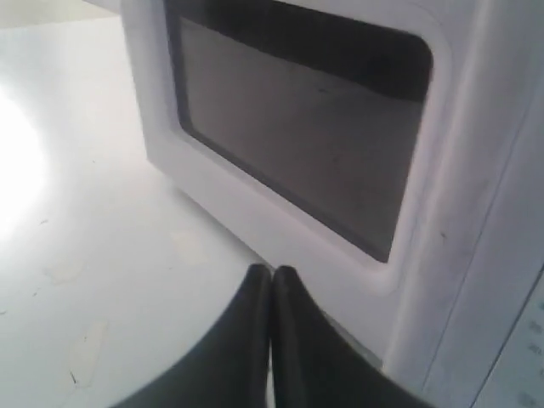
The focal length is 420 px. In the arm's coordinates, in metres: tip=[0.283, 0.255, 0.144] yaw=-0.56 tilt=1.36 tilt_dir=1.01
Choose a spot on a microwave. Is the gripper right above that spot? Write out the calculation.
Microwave: pixel (361, 138)
Spot straight below the gripper: below the picture
Offset right in the picture ≈ 0.047 m
Offset up in the picture ≈ 0.107 m
Picture right, in the arm's axes = (cos(yaw), sin(yaw)) = (cos(-0.56), sin(-0.56)) = (0.847, -0.531)
Picture up, in the arm's axes = (-sin(yaw), cos(yaw)) = (0.531, 0.847)
Move = offset right × picture right + offset up × picture up = 0.047 × (0.847, -0.531) + 0.107 × (0.531, 0.847) = (0.097, 0.066) m
New position = tip + move = (0.283, 0.255) + (0.097, 0.066) = (0.380, 0.321) m
Length of the move = √(0.097² + 0.066²) = 0.117 m
Lined up (within 0.02 m)? 0.117 ≥ 0.02, so no
